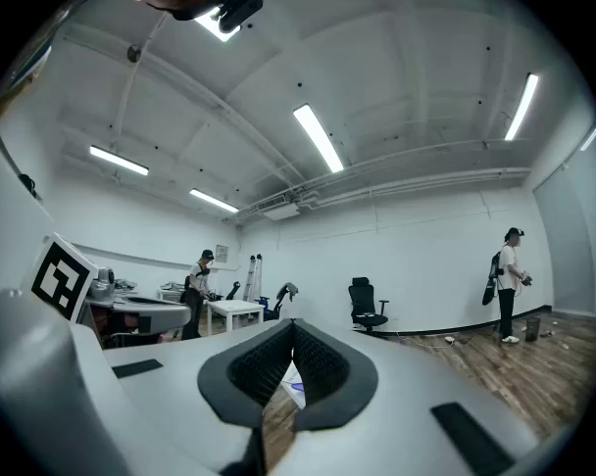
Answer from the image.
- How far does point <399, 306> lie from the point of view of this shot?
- The depth is 2286 millimetres.
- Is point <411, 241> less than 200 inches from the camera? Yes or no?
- Yes
